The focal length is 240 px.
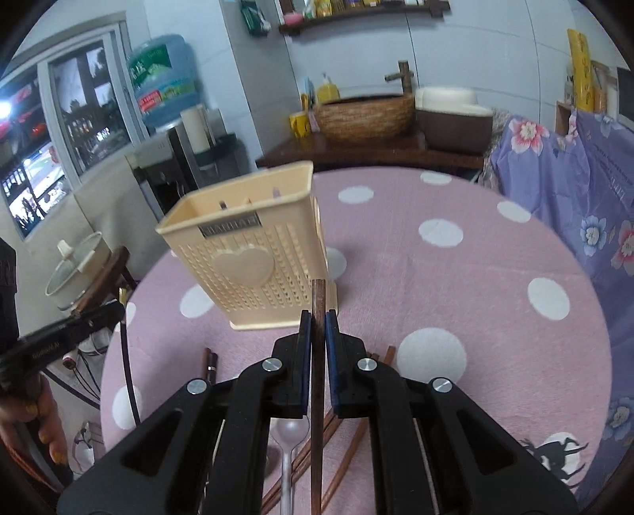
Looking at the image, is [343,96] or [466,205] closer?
[466,205]

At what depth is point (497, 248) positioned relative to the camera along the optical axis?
0.916 ft

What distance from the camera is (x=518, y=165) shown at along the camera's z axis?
0.457 metres

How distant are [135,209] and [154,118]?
41.9 centimetres

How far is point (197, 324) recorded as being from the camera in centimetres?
29.7

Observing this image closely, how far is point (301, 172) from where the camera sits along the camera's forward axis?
8.52 inches

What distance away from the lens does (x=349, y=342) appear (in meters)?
0.092

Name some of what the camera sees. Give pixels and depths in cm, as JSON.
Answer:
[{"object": "pink dotted bench", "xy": [456, 285], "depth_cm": 25.6}, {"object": "metal spoon", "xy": [289, 443], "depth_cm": 16.6}, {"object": "plain brown wooden chopstick", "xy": [317, 357], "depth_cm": 11.4}]

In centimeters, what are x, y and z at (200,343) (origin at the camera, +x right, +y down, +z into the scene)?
(-14.9, 11.2, 27.2)

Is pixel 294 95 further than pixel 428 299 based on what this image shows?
Yes

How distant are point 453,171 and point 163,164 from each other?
1.013 meters

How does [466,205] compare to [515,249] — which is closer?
[515,249]

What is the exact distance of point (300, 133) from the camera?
1.011 m

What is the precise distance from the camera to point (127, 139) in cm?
77.0

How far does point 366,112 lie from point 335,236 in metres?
0.484

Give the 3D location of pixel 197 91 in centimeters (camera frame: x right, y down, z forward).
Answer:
(-50.6, -69.3, 76.3)

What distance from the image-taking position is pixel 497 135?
20.63 inches

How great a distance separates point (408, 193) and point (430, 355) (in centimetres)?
32.6
